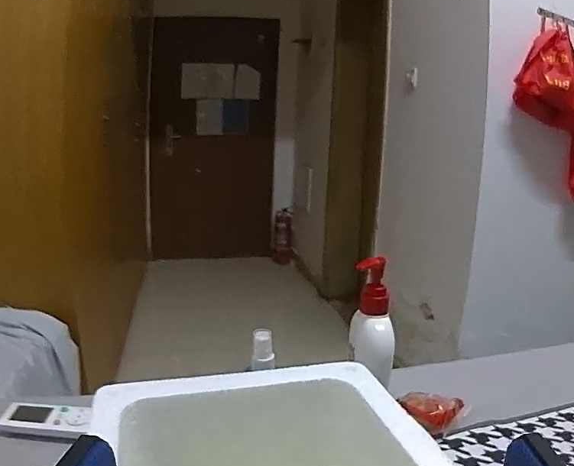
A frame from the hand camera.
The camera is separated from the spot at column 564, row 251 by 1.5 meters.
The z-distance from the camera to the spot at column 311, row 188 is 3.4 meters.
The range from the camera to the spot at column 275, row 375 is 0.3 meters.
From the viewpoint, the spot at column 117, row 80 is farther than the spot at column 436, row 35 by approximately 0.5 meters.
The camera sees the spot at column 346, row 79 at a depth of 2.8 meters.
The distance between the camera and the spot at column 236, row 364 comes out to 2.2 meters.
